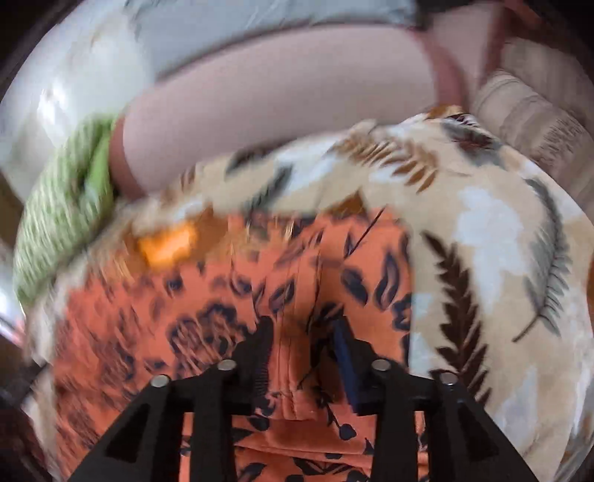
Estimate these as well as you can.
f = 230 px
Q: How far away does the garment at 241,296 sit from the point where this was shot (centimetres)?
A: Approximately 16.1 centimetres.
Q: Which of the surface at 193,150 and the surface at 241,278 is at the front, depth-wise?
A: The surface at 241,278.
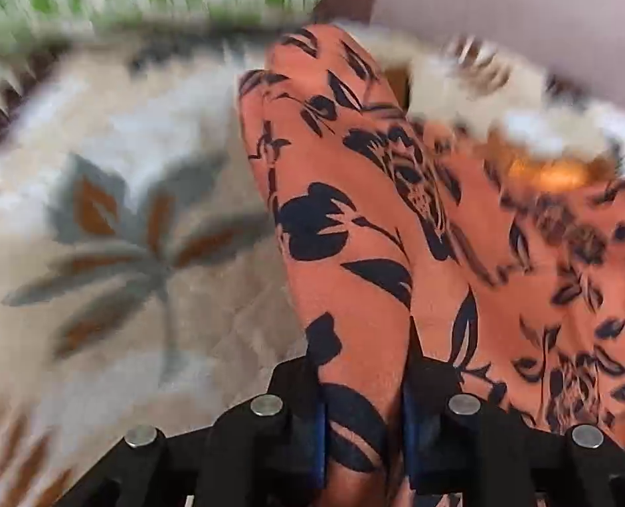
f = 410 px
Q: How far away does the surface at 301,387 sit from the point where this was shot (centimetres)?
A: Approximately 8.9 centimetres.
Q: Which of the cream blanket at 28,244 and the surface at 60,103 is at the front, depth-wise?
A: The cream blanket at 28,244.
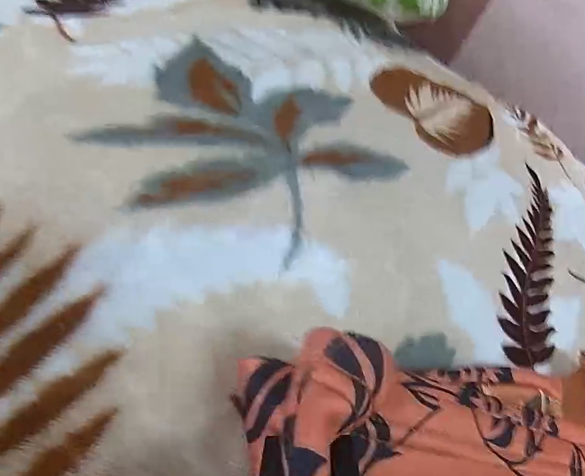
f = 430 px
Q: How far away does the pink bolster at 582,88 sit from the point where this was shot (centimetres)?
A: Approximately 44.7 centimetres.
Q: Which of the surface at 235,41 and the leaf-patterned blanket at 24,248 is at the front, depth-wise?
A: The leaf-patterned blanket at 24,248.
